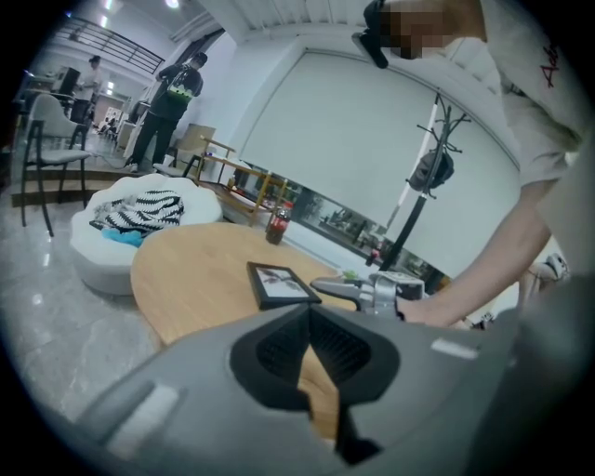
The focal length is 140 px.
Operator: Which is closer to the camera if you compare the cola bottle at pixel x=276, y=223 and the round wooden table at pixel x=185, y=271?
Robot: the round wooden table
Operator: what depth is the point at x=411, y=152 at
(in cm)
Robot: 100.7 centimetres
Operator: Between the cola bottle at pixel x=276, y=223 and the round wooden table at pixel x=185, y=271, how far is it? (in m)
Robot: 0.319 metres
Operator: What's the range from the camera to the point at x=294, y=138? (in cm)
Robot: 125.6 centimetres
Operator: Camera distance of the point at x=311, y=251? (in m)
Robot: 1.166 metres
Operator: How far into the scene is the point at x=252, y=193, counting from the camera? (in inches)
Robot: 62.2 inches
